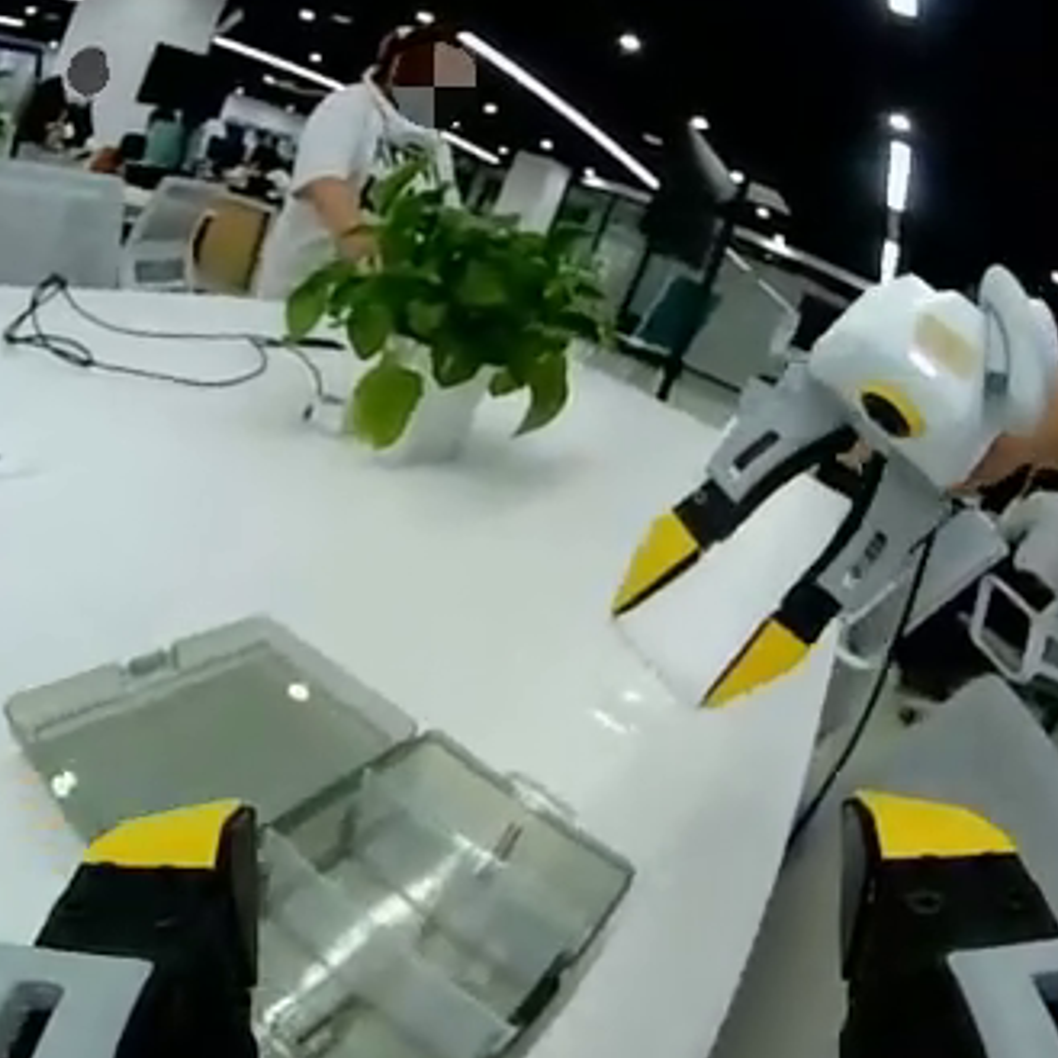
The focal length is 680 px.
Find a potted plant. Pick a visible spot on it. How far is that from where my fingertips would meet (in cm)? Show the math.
Where the fingertips would meet: at (561, 827), depth ≈ 11.6 cm
Potted plant: at (467, 313), depth ≈ 65.0 cm
Ahead = object depth - fingertip depth = 65.0 - 11.6 = 53.4 cm
Right of the fingertips ≈ -7.7 cm
Down from the fingertips ≈ -25.4 cm
Total distance = √(ahead² + right² + down²) = √(53.4² + (-7.7)² + (-25.4)²) = 59.6 cm
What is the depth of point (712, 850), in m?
0.343
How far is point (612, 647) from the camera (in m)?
0.519
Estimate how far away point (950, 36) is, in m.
2.346
